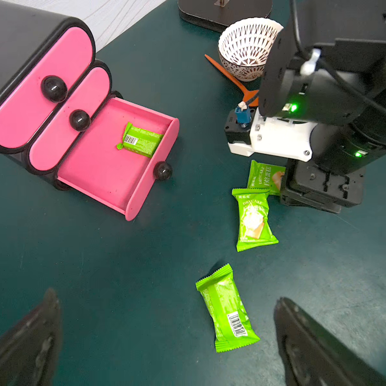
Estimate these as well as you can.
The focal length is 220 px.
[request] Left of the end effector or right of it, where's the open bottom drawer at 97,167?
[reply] Left, that's it.
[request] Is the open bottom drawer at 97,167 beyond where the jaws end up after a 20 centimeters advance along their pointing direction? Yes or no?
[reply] yes
